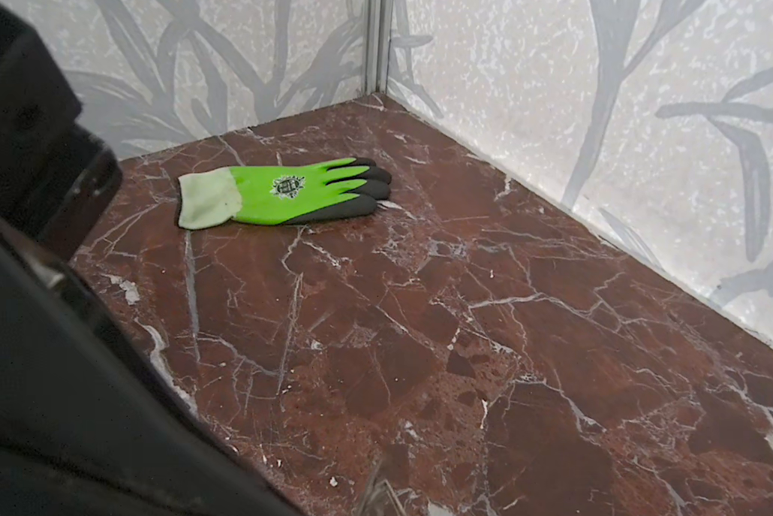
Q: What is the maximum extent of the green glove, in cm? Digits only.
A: 23.3
